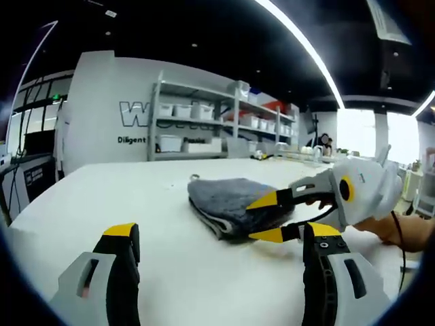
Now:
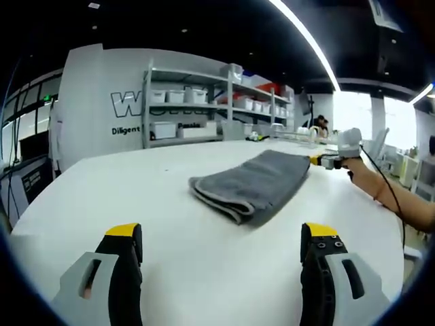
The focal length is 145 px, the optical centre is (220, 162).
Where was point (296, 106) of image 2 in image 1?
[301, 125]
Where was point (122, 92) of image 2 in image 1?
[130, 102]
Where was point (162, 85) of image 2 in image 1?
[170, 98]
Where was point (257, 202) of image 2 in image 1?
moved
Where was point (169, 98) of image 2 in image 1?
[176, 112]
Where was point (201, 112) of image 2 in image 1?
[207, 128]
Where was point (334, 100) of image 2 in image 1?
[338, 118]
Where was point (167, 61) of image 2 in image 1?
[176, 75]
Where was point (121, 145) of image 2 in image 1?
[126, 154]
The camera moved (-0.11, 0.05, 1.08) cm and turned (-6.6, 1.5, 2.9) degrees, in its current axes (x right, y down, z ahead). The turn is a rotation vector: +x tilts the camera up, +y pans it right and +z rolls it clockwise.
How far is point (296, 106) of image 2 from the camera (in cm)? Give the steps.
Match in image 1: (301, 125)
Lens distortion: too large to triangulate
Depth ~ 509.0 cm
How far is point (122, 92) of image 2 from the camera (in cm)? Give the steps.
Match in image 1: (130, 102)
Lens distortion: too large to triangulate
Depth ~ 187.3 cm
